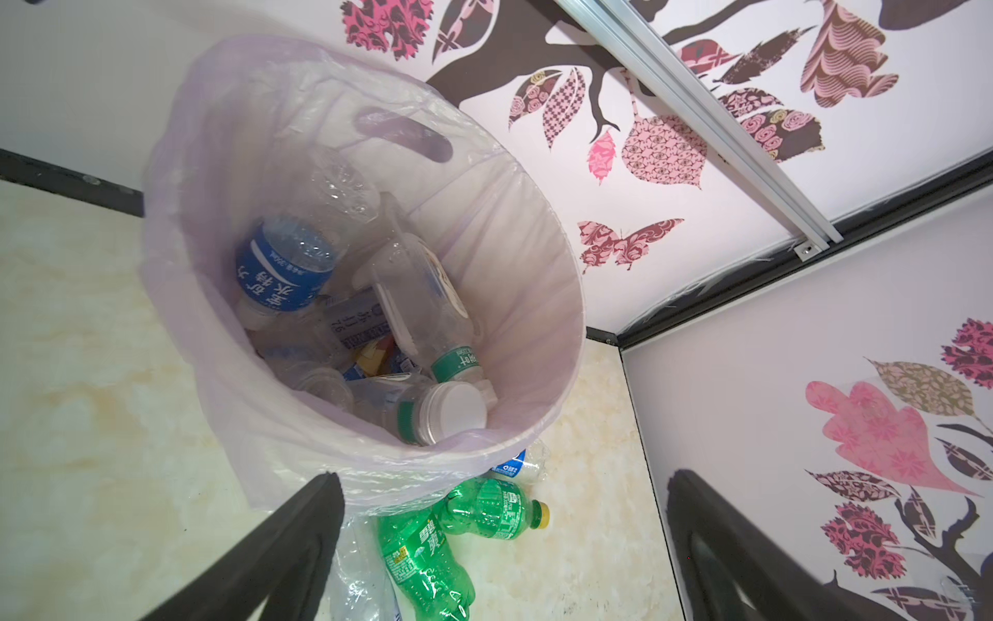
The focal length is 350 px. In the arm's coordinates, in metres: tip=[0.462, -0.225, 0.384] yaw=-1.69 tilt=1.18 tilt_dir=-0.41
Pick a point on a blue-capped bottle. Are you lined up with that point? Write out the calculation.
Blue-capped bottle: pixel (287, 257)
Where the gripper would land if it went straight down: (283, 546)
Error right in the picture ≈ -0.080 m
Error up in the picture ≈ 0.169 m
Picture right, in the arm's axes = (cos(yaw), sin(yaw)) = (cos(-1.69), sin(-1.69)) = (-0.119, -0.993)
Picture up, in the arm's axes = (-sin(yaw), cos(yaw)) = (0.993, -0.119)
Move = error right × picture right + error up × picture up = -0.080 × (-0.119, -0.993) + 0.169 × (0.993, -0.119) = (0.177, 0.059) m
Goal = tip + move = (0.462, -0.225) + (0.177, 0.059) = (0.639, -0.166) m
Length of the move = √(0.177² + 0.059²) = 0.187 m
Lined up (within 0.02 m)? 0.187 ≥ 0.02, so no
